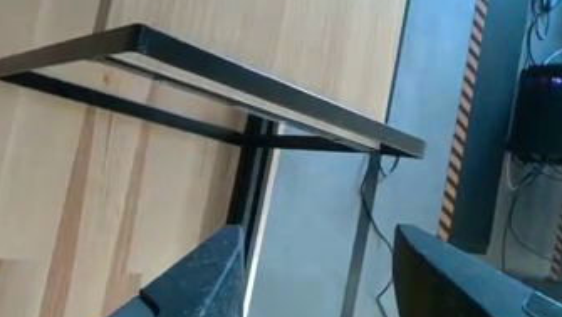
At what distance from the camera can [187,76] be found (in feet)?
0.744

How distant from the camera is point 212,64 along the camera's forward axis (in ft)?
0.713

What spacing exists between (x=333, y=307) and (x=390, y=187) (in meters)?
0.509

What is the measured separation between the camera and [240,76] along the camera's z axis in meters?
0.228

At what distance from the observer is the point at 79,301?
376 mm

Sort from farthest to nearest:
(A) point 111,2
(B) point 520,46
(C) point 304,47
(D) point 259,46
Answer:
1. (B) point 520,46
2. (C) point 304,47
3. (D) point 259,46
4. (A) point 111,2

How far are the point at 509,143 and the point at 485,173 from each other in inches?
10.79

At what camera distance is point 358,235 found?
197.9 cm

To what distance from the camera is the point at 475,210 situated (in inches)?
100.00

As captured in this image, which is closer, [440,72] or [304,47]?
[304,47]

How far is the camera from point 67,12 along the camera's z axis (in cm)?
35.4

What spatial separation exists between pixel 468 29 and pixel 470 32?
0.022 metres

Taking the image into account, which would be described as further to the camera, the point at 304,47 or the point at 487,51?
the point at 487,51

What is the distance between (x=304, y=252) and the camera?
179.7cm

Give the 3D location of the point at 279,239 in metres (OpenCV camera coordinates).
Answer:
(-0.004, 0.252, 1.713)

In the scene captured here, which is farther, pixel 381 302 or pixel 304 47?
pixel 381 302

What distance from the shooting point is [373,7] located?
0.336 metres

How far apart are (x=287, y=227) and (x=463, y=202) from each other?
1.085 m

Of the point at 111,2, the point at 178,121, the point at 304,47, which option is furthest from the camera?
the point at 178,121

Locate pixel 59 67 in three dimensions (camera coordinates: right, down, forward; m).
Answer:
(-0.144, -0.059, 0.353)

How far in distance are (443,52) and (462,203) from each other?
0.684m

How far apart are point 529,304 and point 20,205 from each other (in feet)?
1.105

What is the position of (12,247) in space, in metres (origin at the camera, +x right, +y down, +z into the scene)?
(-0.170, 0.056, 0.343)
